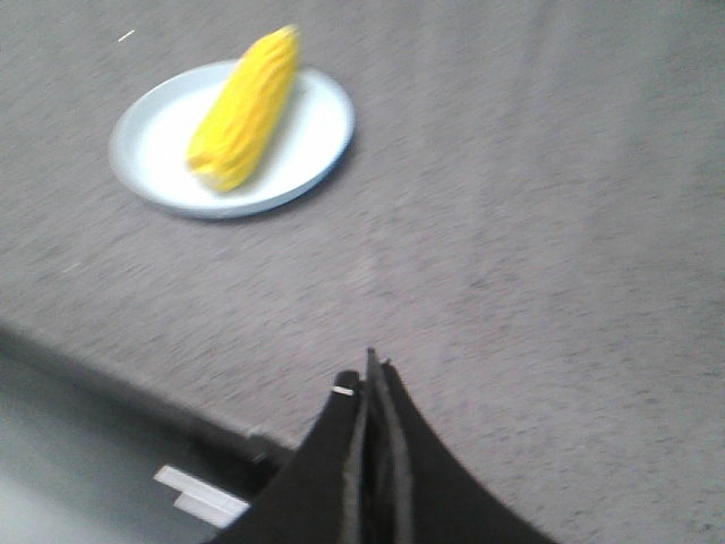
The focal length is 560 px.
| the plate seen at <153, 149> rearward offset from pixel <489, 382> (inches) | 5 |
| dist pixel <604, 347> to pixel <495, 300> (inches) | 3 |
| depth reading for pixel <604, 347> (inches) | 14 |
| range to pixel <288, 427> (inches) | 12 |
